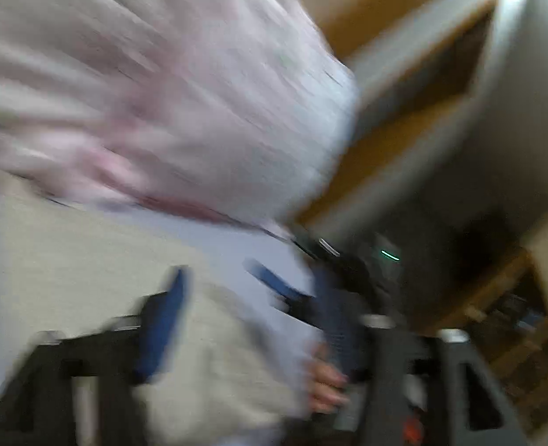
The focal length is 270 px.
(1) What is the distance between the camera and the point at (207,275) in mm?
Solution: 358 mm
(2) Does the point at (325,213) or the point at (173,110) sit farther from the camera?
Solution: the point at (325,213)
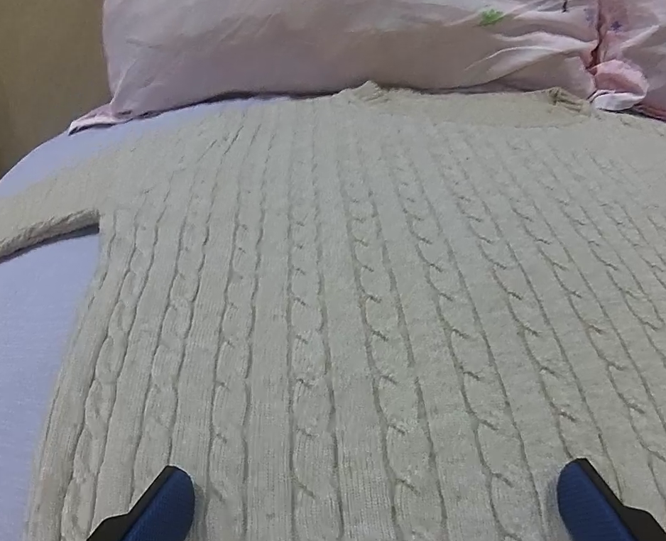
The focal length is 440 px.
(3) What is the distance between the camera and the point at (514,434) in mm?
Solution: 110 mm
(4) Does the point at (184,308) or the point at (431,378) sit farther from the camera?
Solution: the point at (184,308)
